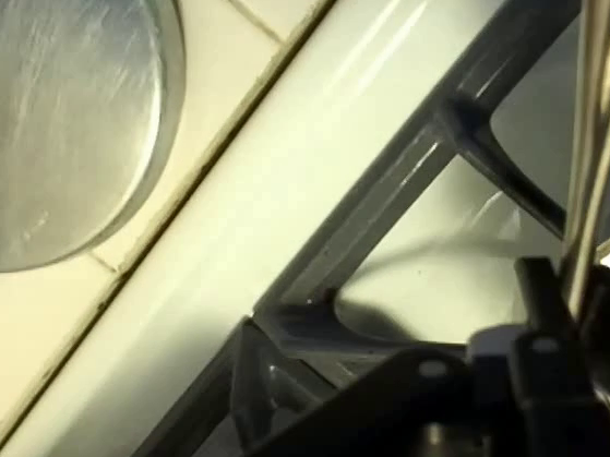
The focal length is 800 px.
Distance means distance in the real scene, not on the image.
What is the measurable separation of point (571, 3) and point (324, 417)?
188 mm

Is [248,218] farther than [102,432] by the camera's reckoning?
No

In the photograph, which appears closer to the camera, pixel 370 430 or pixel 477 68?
pixel 370 430

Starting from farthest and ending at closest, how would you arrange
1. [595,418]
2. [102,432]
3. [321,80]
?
1. [102,432]
2. [321,80]
3. [595,418]

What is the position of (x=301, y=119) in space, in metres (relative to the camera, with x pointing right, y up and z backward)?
(-0.001, 0.039, -0.285)

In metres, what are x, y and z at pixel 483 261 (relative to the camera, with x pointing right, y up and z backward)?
(0.066, -0.012, -0.290)

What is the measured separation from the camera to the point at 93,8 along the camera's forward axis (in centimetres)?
26.3

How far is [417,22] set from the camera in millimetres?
261

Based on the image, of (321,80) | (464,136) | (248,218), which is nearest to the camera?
(464,136)

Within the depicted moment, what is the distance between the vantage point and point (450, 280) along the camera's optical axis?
29.7 centimetres

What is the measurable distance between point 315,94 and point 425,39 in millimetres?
43

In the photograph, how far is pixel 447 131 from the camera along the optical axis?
10.02 inches

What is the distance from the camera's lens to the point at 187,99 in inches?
11.39

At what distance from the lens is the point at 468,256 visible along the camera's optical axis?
0.29 m

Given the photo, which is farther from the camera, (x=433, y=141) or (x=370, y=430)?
(x=433, y=141)

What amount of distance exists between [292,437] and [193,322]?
22.8 centimetres

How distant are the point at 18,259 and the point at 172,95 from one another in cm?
8.5

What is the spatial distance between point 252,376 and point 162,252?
0.06 m

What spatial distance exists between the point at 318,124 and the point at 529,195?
0.263ft

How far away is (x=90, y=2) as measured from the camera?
10.34 inches

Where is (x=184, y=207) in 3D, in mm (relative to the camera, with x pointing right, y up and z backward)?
(-44, 8, -312)

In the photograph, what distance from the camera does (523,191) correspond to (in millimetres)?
248

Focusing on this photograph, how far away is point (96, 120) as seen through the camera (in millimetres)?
276
